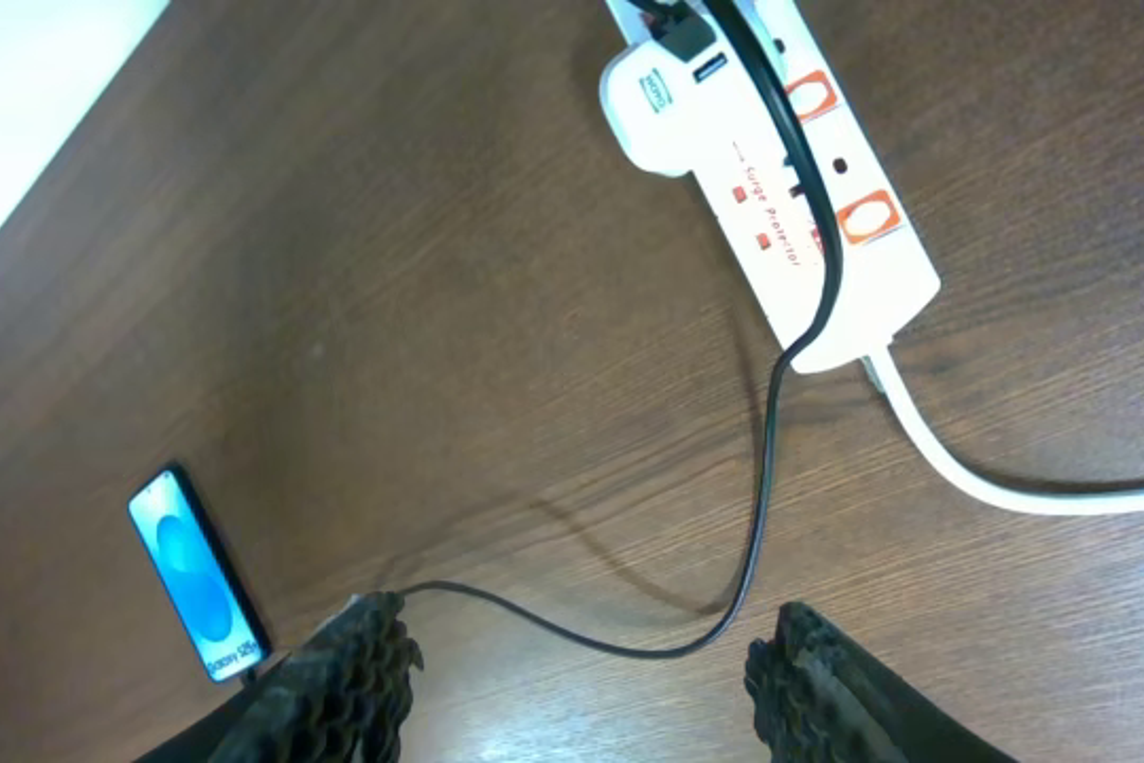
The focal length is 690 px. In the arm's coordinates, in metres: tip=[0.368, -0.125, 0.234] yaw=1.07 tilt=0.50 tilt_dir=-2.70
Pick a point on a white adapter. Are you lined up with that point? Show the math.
White adapter: at (689, 119)
Going straight down, the gripper lands at: (809, 389)
Gap right in the image ~ -0.042 m
Gap up in the image ~ 0.109 m
Image right, in the arm's axes = (cos(yaw), sin(yaw)) = (cos(1.07), sin(1.07)) = (0.480, 0.877)
Image up, in the arm's axes = (-sin(yaw), cos(yaw)) = (-0.877, 0.480)
Move = gap right * image right + gap up * image up = -0.042 * (0.480, 0.877) + 0.109 * (-0.877, 0.480) = (-0.116, 0.015) m
Target = tip + move = (0.368, -0.125) + (-0.116, 0.015) = (0.252, -0.110) m
Length of the move = sqrt((-0.116)**2 + 0.015**2) = 0.117 m
Lined up (within 0.02 m)? 0.117 >= 0.02, so no
